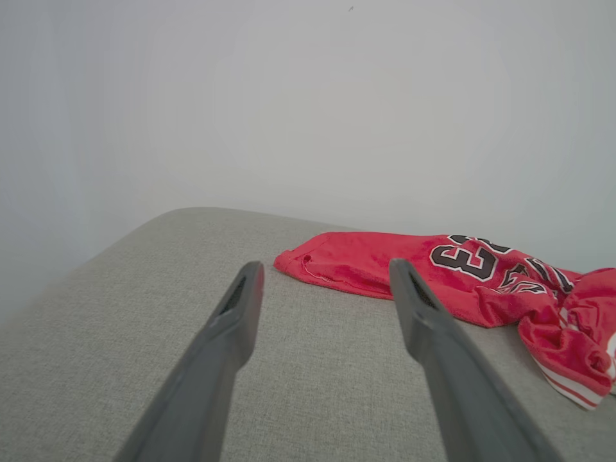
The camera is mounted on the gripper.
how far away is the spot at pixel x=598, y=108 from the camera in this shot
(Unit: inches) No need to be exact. ~21 inches
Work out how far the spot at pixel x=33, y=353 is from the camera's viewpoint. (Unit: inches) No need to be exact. ~10 inches
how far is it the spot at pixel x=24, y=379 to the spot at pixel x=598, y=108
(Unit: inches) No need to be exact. ~34 inches
